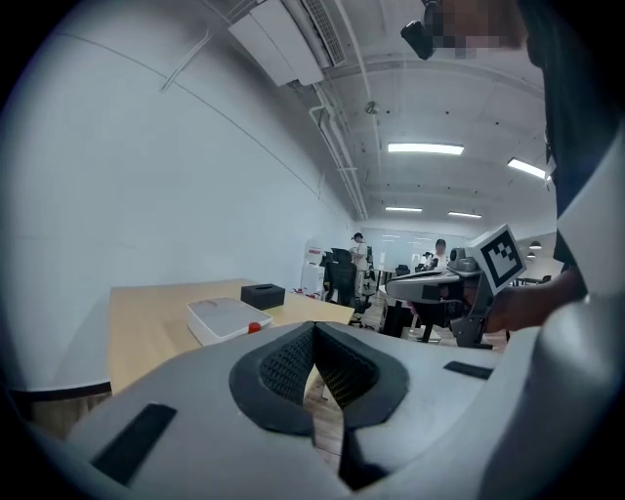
Input: Which is further into the scene, the surface at (412, 295) or the box near (226, 317)?
Output: Farther: the box near (226, 317)
Input: Which is further into the scene, the surface at (286, 135) or the surface at (365, 223)?
Output: Farther: the surface at (365, 223)
Input: Which is further into the scene, the surface at (210, 313) or the surface at (243, 250)?
Output: Farther: the surface at (243, 250)
Input: Which is further into the scene, the surface at (244, 126) or the surface at (430, 154)?
Output: Farther: the surface at (430, 154)
